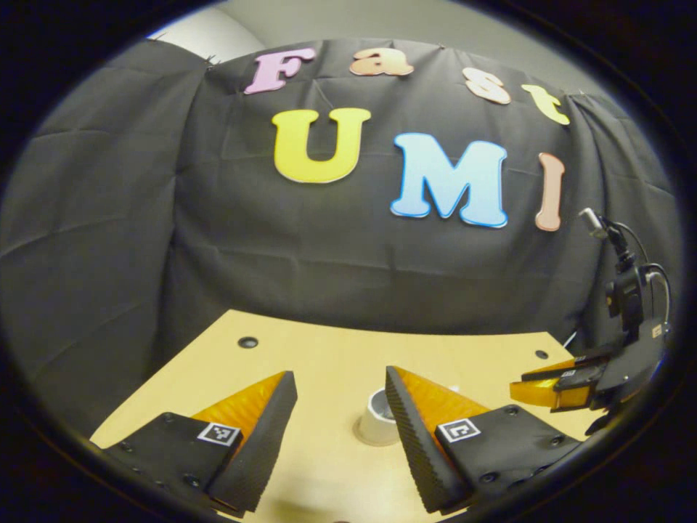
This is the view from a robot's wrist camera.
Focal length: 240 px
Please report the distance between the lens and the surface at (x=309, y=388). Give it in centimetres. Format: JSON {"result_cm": 44.6}
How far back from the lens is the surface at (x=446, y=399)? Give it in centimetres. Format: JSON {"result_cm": 9.3}
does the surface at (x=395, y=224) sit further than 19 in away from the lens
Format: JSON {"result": true}
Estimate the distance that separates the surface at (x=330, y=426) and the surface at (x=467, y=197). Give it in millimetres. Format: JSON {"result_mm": 854}
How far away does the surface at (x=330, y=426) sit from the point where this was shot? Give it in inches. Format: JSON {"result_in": 13.4}
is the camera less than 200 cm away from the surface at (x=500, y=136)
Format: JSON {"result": true}
